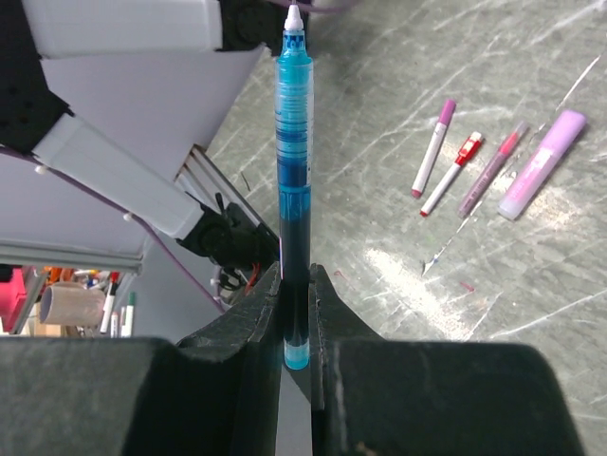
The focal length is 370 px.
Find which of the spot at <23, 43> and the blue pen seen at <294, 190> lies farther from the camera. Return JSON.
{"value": "spot at <23, 43>"}
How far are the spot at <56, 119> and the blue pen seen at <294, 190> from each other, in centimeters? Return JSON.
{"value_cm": 34.4}
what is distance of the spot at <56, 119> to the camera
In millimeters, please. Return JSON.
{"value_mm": 342}
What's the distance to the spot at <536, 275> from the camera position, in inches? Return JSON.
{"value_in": 14.5}
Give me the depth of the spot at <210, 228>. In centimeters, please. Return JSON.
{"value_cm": 50.6}
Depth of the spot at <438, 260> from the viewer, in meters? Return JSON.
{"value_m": 0.431}
